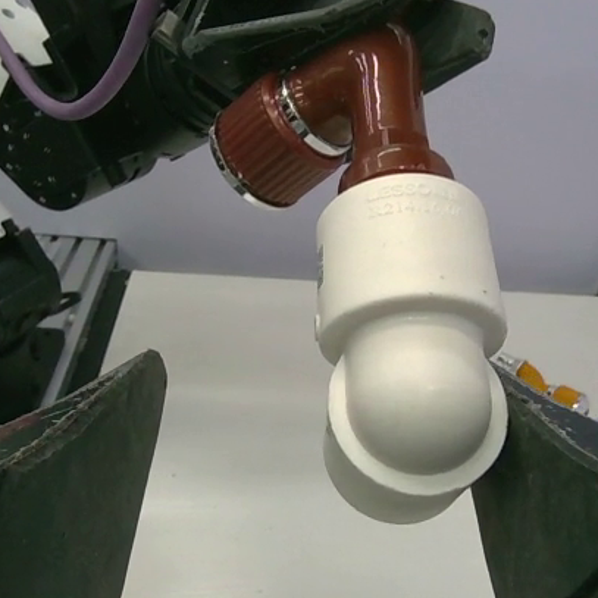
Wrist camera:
Q1. Is the white elbow fitting at <410, 328>'s width under 5 centimetres?
A1. Yes.

